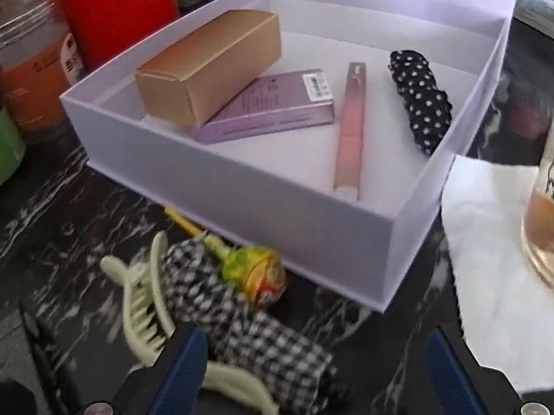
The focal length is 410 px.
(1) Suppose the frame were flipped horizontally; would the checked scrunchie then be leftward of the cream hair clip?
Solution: Yes
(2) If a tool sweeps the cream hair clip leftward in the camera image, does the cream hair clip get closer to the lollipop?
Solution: No
